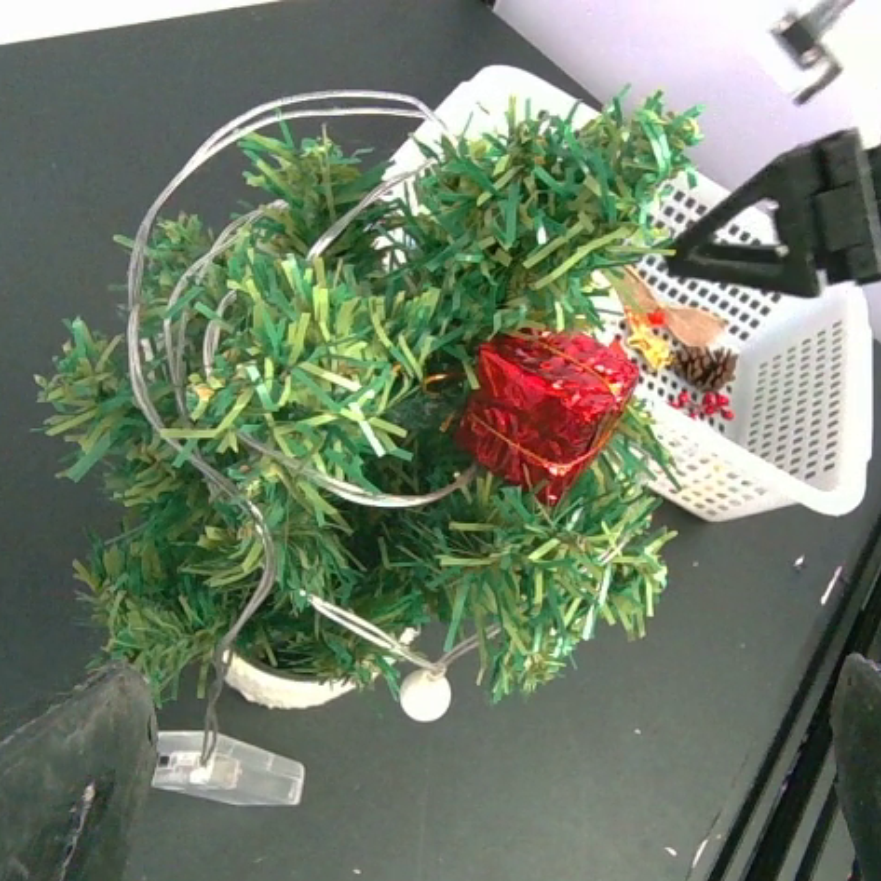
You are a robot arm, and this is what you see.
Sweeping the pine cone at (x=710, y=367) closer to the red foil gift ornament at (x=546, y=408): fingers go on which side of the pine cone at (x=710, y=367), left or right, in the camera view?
Right
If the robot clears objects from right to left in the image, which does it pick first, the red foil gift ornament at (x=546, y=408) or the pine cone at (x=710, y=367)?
The pine cone
